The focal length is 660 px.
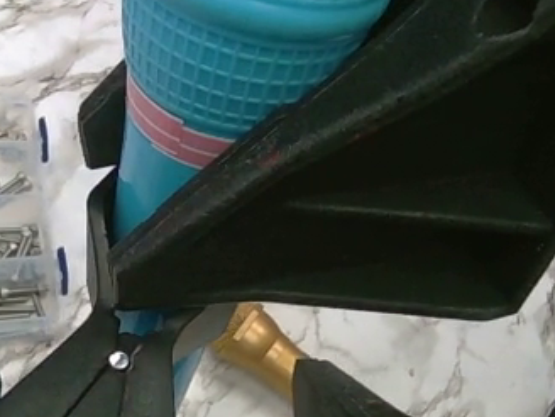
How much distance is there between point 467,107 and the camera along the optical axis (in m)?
0.116

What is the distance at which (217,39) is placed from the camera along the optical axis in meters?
0.106

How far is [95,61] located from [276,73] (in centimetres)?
54.3

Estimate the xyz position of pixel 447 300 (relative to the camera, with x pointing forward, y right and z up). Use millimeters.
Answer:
(135, 33, -18)

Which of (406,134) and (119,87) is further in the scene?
(119,87)

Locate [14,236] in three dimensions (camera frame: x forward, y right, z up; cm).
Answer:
(47.4, -19.6, -2.0)

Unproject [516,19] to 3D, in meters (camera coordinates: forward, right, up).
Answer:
(0.100, 0.032, 0.025)

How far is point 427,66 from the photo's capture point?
0.102 m

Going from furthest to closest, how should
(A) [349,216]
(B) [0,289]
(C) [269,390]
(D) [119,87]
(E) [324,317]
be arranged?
1. (E) [324,317]
2. (C) [269,390]
3. (B) [0,289]
4. (D) [119,87]
5. (A) [349,216]

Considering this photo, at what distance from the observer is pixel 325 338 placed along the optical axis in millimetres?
522

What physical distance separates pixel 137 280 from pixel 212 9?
0.162 feet

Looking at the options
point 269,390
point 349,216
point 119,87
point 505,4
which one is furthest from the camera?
point 269,390

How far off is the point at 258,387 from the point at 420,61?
1.327 ft

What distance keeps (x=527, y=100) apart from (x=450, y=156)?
1.5 cm

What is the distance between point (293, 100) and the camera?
0.115m

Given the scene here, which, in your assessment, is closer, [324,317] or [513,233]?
[513,233]

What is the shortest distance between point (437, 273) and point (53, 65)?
1.744ft

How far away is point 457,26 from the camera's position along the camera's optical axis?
10.2 cm

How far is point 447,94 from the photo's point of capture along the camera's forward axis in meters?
0.113

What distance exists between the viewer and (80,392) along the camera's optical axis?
0.120m

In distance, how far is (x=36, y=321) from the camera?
43.1 centimetres

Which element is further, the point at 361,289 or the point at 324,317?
the point at 324,317
